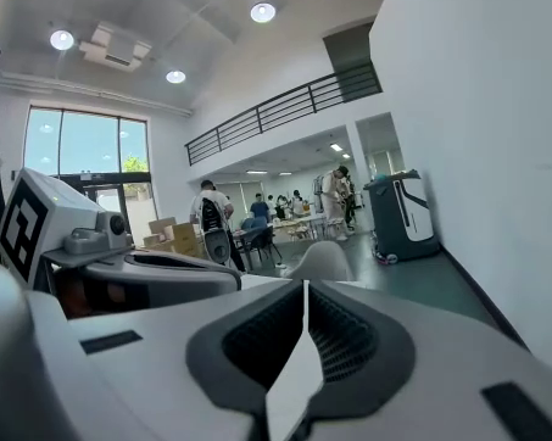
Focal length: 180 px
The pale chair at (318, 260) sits 4 feet from the camera.
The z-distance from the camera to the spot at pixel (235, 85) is 14 feet.
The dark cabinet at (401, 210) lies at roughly 6 feet from the camera.
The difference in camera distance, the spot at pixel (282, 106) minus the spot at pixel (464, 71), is 11 feet.
